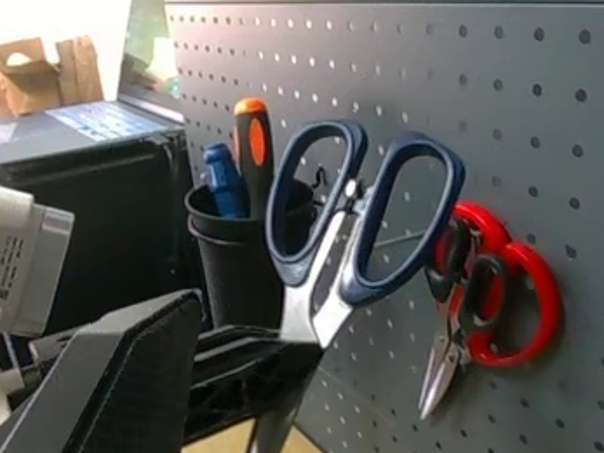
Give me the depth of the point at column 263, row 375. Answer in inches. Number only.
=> 9.9
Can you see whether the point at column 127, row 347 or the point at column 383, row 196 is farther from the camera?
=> point at column 383, row 196
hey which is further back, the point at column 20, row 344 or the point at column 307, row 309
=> point at column 307, row 309
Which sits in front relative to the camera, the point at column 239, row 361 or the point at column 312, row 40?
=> point at column 239, row 361
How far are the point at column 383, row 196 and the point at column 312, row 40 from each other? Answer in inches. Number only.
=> 8.3
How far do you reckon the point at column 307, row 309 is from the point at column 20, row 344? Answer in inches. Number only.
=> 4.1
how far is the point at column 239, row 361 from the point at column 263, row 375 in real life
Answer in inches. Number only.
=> 0.4
